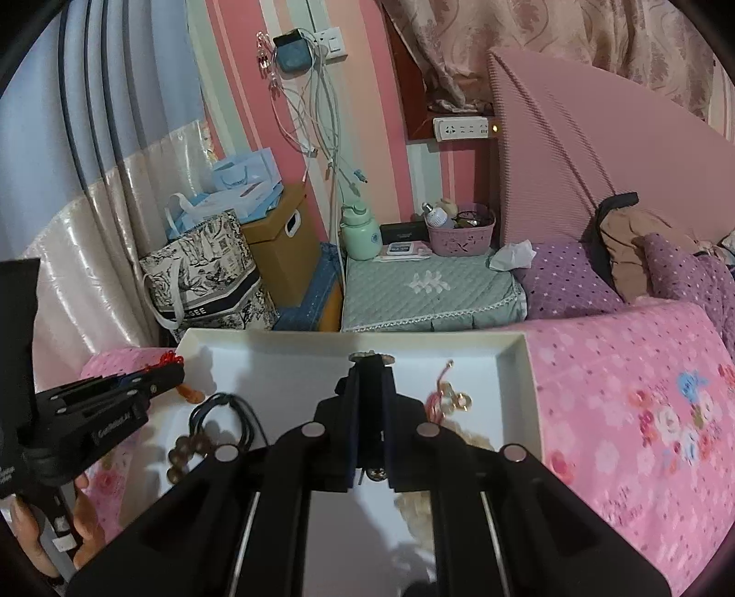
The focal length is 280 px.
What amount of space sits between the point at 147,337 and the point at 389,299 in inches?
22.56

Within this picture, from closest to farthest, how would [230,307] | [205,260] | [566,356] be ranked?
[566,356]
[205,260]
[230,307]

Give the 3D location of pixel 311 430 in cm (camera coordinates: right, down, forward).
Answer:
(-1.6, 3.6, 7.2)

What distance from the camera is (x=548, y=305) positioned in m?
0.540

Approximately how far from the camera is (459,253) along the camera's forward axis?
2.502ft

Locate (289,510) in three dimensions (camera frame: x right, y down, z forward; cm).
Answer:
(-1.6, 4.2, 4.4)

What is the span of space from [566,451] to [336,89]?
808 millimetres

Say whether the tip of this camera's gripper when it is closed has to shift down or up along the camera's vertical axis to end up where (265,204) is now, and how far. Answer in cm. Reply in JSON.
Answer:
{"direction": "up", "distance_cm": 27.0}

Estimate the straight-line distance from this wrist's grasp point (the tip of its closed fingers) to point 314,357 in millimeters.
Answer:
134

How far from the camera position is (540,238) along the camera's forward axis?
66.4 cm

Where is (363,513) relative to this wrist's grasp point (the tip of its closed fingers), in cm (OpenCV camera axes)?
(-0.5, 11.0, 2.7)

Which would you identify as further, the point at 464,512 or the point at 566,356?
the point at 566,356

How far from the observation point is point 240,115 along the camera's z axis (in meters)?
0.615

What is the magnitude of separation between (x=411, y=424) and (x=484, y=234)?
2.437 ft

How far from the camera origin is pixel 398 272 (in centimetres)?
77.5

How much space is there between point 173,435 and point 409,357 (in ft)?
0.814

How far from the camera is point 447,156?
2.281 feet

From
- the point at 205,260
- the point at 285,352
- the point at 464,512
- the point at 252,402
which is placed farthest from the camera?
the point at 205,260

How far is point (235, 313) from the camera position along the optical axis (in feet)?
1.749

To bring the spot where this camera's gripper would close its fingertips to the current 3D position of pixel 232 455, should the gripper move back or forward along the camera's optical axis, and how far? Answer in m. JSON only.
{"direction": "back", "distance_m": 0.070}

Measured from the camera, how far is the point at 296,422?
213mm

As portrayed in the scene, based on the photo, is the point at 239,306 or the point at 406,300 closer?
the point at 239,306

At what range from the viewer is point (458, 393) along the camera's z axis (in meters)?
0.204

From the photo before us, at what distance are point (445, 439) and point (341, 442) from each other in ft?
0.091

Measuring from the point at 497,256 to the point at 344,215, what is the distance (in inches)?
17.13

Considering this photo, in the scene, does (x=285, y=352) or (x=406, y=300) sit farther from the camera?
(x=406, y=300)

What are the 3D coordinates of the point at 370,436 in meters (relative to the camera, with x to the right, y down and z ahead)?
(0.001, 0.054, 0.104)
